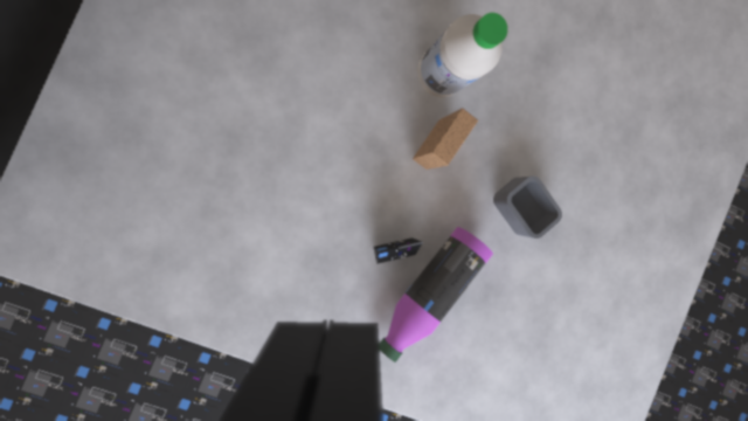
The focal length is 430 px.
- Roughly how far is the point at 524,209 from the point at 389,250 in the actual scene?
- Roughly 7.9 in.
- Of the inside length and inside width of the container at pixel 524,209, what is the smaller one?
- Roughly 1.7 in.
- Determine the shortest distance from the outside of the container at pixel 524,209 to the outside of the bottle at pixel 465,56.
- Roughly 5.4 in.
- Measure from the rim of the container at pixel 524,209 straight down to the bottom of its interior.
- Roughly 1.3 in.
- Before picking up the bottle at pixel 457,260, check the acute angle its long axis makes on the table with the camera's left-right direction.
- Roughly 50 deg.
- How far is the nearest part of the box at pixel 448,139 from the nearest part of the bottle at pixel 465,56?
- Roughly 1.1 in.
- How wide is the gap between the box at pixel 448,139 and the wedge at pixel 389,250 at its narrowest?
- Roughly 3.5 in.
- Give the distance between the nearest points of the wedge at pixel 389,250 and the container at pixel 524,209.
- Roughly 4.7 in.
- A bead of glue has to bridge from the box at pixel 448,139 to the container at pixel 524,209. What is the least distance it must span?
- Roughly 3.8 in.
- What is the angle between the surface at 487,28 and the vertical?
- Roughly 90 deg.
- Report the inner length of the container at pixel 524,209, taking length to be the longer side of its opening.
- Roughly 2.4 in.
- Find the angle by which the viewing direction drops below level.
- Roughly 80 deg.
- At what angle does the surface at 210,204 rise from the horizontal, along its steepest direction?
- Roughly 0 deg.
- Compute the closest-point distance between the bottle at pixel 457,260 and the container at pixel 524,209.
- Roughly 2.1 in.
